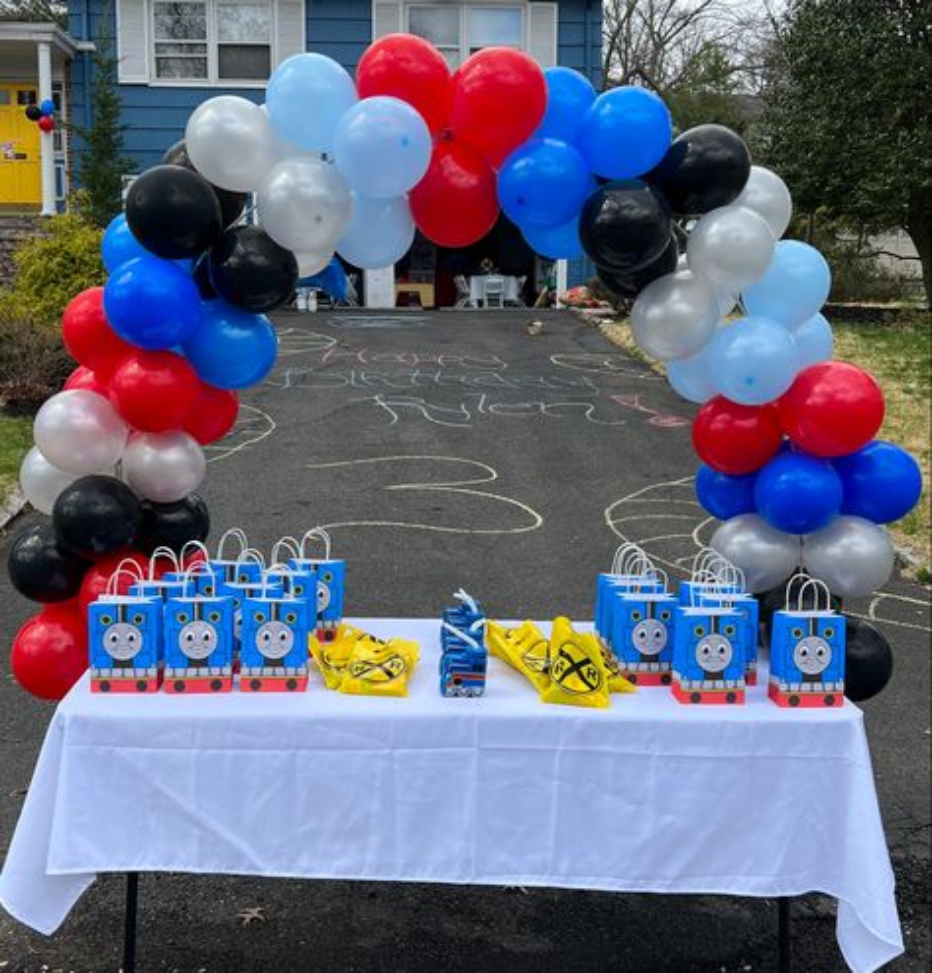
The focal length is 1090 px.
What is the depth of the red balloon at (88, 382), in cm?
384.6
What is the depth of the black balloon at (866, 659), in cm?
363.7
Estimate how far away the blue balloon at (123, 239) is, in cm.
372.9
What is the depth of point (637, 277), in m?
3.707
